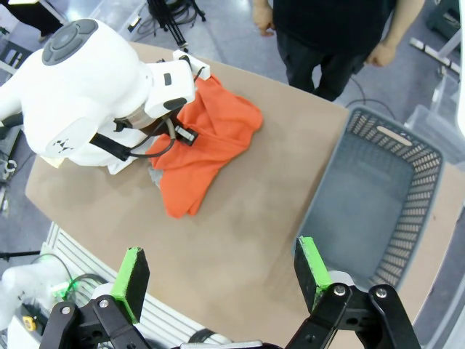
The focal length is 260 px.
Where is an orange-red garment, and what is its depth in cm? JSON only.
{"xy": [204, 142], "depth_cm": 52.6}
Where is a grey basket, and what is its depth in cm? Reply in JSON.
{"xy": [378, 204], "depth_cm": 52.1}
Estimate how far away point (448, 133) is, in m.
1.185
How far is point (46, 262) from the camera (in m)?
0.752
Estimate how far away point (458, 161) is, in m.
1.269
